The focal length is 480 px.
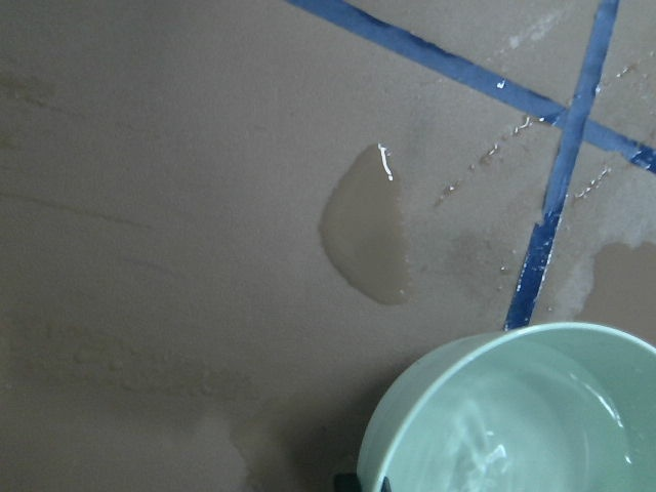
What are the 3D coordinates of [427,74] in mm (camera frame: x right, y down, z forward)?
(39, -69, 188)

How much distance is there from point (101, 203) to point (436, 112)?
0.128m

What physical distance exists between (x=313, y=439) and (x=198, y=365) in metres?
0.050

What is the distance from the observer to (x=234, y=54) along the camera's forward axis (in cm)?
17.3

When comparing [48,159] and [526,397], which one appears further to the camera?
[526,397]

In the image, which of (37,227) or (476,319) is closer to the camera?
(37,227)

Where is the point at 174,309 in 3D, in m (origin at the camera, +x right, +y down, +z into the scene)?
(-0.054, 0.021, 0.166)

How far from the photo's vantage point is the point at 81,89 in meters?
0.162

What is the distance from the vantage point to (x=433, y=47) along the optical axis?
0.620 ft

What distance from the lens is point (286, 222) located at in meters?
0.175

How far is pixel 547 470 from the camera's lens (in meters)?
0.190

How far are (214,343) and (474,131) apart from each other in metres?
0.130

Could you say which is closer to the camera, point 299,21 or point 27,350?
point 27,350

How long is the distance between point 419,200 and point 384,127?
0.102 ft

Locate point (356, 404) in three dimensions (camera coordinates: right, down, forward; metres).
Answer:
(0.010, 0.058, 0.179)

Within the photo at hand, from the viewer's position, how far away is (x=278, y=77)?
176 mm

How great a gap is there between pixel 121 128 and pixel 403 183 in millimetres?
104

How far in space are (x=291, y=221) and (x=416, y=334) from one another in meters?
0.065

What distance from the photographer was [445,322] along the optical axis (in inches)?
7.35

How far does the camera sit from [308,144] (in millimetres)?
177

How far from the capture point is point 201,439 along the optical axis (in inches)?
6.56
